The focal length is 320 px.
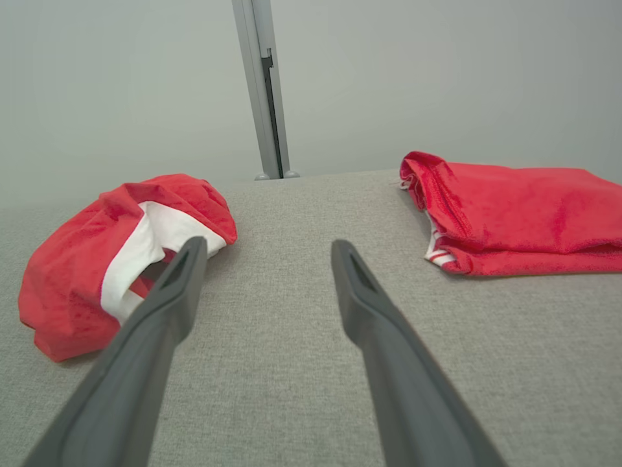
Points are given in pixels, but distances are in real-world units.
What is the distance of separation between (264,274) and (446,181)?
185mm

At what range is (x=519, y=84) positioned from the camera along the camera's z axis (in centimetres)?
61.6

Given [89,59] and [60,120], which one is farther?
[60,120]

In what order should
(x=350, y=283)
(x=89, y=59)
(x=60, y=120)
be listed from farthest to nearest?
(x=60, y=120) → (x=89, y=59) → (x=350, y=283)

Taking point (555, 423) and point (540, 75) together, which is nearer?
point (555, 423)

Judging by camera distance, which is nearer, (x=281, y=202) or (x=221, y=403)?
(x=221, y=403)

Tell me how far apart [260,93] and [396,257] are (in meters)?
0.502

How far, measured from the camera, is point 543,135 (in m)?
0.670

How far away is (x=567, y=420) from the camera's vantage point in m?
0.176

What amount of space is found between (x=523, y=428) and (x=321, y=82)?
0.604m

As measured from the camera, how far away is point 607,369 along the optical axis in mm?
196

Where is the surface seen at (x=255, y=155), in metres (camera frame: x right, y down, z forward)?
(-0.127, -0.179, 0.707)

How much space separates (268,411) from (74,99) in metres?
0.787

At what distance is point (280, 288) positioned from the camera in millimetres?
255

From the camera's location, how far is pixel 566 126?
2.156 feet

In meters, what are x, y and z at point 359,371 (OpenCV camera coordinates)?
(0.029, 0.085, 0.199)

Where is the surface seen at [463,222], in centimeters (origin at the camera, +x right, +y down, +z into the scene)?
(12.2, -0.9, 26.9)

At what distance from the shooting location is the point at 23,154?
0.711m

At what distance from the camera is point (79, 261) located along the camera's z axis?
0.630 feet

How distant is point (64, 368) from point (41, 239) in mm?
233

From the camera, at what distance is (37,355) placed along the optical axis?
0.215 metres

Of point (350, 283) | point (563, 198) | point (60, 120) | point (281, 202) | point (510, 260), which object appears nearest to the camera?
point (350, 283)

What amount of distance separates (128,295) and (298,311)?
0.117m
